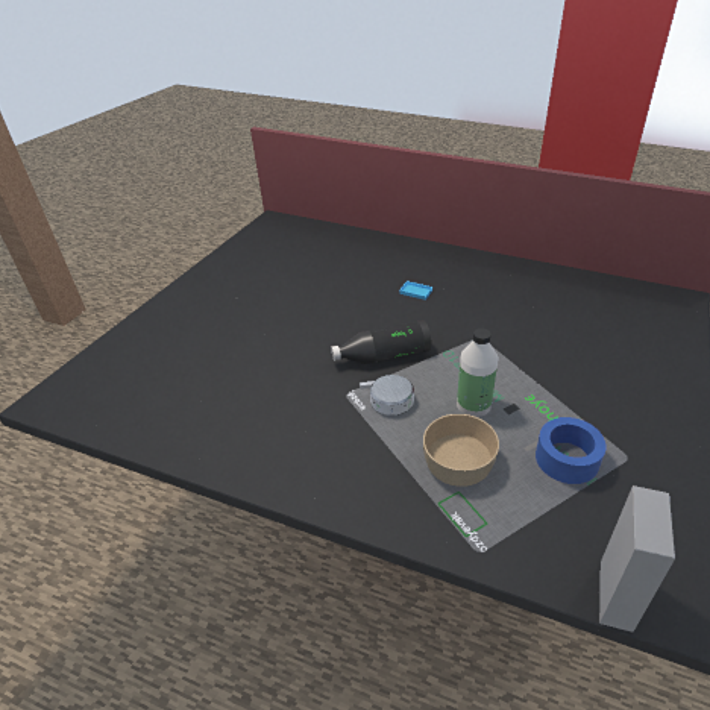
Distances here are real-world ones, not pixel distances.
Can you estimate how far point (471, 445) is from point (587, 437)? Approximately 8 inches
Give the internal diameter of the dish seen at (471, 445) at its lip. Approximately 5 inches
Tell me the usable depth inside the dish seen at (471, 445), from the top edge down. Approximately 2 inches
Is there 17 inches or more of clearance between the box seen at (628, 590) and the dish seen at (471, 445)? No
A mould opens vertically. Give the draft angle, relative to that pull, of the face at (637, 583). Approximately 0 deg
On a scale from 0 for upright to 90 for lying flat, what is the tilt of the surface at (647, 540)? Approximately 90 deg
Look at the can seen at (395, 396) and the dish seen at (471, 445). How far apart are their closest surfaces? Approximately 3 inches
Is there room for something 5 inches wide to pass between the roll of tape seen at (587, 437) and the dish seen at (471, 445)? No
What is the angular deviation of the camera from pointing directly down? Approximately 51 deg
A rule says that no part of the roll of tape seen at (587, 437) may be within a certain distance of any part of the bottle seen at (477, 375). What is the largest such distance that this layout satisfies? Approximately 5 inches
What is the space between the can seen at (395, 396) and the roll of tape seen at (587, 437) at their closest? Approximately 10 inches
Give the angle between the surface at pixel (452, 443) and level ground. Approximately 1 deg
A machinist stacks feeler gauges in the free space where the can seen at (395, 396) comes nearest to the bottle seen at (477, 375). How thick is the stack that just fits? Approximately 3 inches
